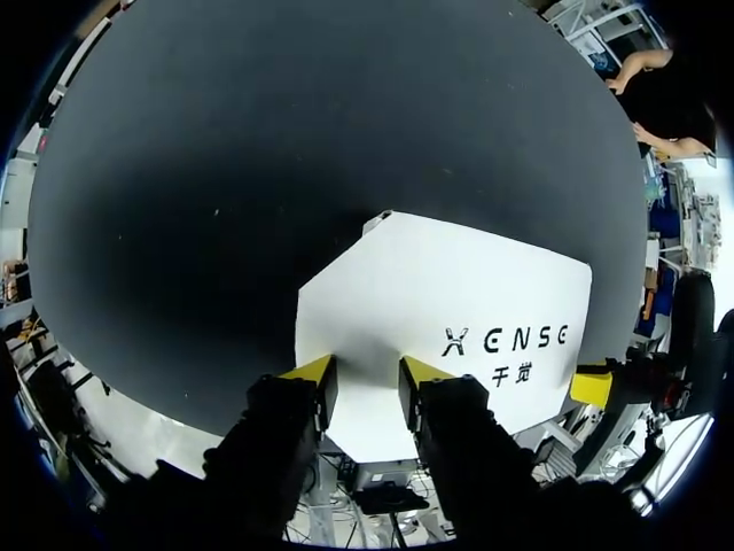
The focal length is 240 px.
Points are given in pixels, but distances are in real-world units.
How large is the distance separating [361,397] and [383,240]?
76 millimetres

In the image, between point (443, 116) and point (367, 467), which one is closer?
point (443, 116)

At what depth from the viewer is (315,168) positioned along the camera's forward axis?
137 millimetres

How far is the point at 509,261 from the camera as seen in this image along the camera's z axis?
0.114 meters

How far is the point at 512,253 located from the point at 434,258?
48 mm

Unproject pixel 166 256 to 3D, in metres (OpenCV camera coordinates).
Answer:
(-0.138, -0.009, 0.123)

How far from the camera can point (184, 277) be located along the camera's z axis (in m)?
0.128

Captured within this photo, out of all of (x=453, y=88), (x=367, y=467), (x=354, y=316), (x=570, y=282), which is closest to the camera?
(x=354, y=316)

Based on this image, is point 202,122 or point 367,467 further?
point 367,467

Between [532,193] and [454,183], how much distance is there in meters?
0.084

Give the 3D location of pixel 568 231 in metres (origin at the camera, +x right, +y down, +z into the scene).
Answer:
(0.203, -0.039, 0.183)

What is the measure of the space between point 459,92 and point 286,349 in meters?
0.233

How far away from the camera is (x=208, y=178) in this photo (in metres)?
0.124

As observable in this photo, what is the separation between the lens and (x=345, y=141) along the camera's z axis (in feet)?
0.454

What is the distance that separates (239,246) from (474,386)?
14.3cm

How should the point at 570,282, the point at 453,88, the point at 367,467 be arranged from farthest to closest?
the point at 367,467 > the point at 453,88 > the point at 570,282

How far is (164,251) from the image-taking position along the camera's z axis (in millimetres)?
122

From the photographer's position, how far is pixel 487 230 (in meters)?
0.163

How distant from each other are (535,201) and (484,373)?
0.153m

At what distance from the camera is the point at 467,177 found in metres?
0.156

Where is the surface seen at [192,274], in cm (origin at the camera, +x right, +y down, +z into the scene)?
(-11.6, 0.4, 12.9)

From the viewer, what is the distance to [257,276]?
138mm

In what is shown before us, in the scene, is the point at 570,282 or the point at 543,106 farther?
the point at 543,106
